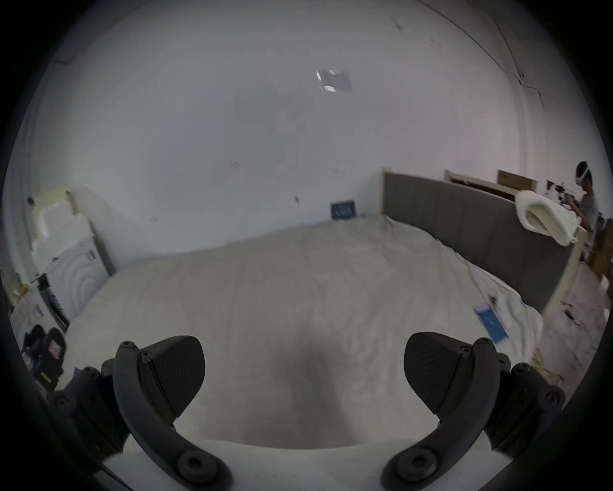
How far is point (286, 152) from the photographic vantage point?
98.7cm

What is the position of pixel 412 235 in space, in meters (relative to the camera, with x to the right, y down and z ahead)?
(0.523, -0.052, 0.797)

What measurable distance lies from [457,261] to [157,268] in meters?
1.55

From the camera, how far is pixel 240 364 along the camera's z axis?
14.45 inches

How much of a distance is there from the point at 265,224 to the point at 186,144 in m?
0.72

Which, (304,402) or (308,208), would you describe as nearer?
(304,402)

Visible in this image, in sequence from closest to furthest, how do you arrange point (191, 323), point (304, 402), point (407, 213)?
point (304, 402) → point (191, 323) → point (407, 213)

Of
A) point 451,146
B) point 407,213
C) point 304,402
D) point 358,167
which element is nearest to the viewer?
point 304,402

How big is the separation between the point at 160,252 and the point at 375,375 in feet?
4.54

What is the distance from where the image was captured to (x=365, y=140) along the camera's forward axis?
1058 mm

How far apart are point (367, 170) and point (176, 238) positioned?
1.38m

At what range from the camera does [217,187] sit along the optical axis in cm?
96.6

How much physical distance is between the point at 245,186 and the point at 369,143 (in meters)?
0.87

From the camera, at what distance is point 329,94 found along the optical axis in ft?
2.90

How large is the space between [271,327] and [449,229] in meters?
0.80

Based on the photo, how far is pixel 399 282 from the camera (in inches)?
22.07

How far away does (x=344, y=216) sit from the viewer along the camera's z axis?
124.8 cm

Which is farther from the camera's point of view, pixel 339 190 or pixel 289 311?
pixel 339 190

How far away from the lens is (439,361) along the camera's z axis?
5.4 cm

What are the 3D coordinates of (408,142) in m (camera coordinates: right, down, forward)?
(0.794, -0.807, 1.123)

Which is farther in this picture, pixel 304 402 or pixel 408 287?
pixel 408 287

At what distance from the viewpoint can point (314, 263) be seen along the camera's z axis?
0.75m

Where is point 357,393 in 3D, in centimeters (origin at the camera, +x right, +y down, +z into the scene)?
(10.6, 30.8, 28.7)
